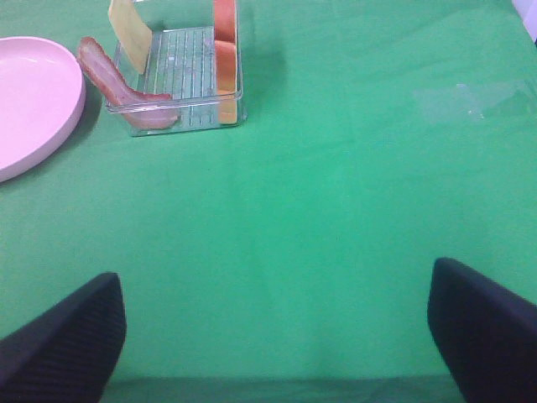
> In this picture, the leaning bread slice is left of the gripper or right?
Left, no doubt.
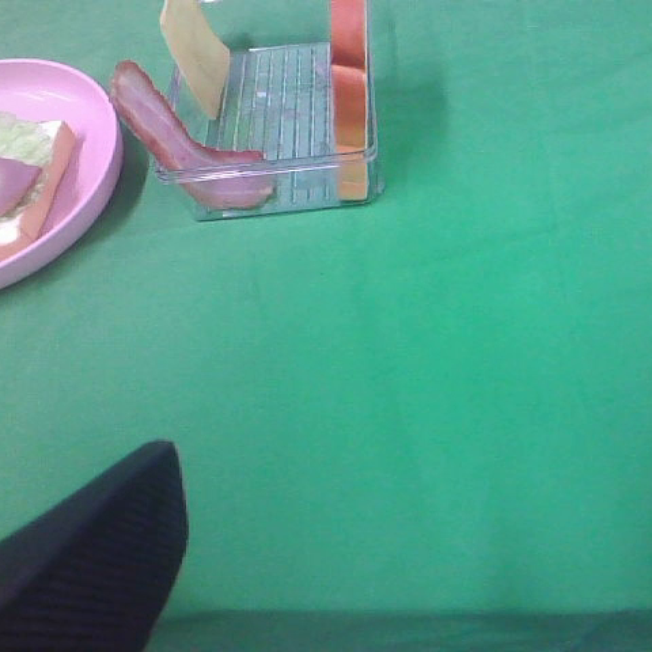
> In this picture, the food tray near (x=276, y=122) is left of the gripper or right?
Left, no doubt.
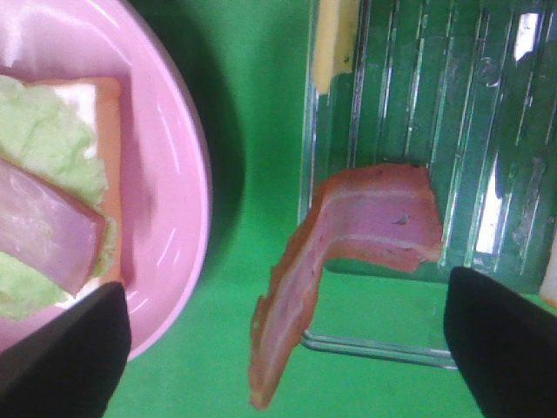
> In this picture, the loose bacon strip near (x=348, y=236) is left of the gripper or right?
Right, no doubt.
